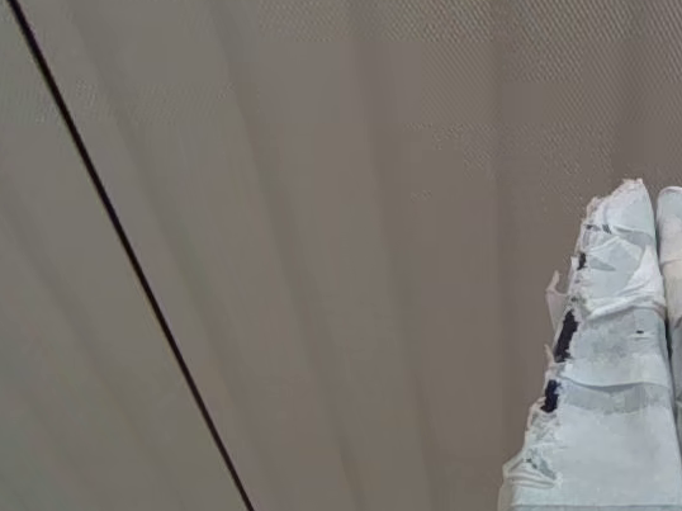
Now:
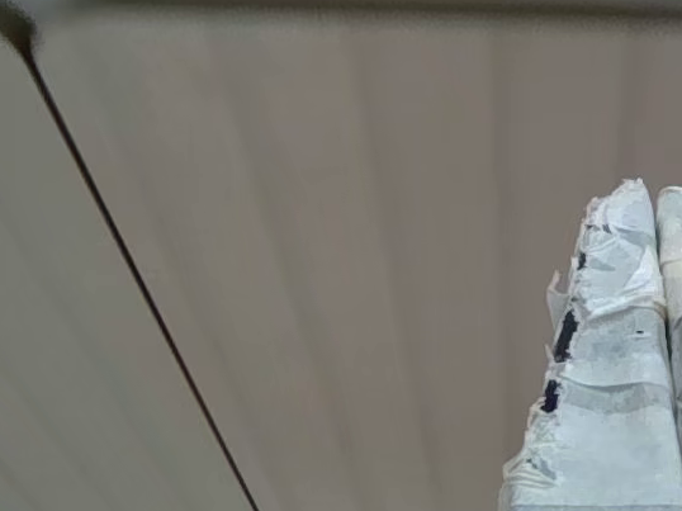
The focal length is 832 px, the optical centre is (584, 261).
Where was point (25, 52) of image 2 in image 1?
out of view
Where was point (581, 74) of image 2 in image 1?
out of view
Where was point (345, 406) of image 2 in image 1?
out of view
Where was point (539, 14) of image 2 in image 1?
out of view
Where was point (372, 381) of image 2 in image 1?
out of view
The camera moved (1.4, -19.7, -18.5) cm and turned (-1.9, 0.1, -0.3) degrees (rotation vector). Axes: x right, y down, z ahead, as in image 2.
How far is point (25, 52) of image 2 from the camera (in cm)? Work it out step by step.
In image 1: out of view, so can't triangulate
Depth: about 26.4 cm
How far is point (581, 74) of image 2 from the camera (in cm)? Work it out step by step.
In image 1: out of view, so can't triangulate
Depth: about 27.1 cm
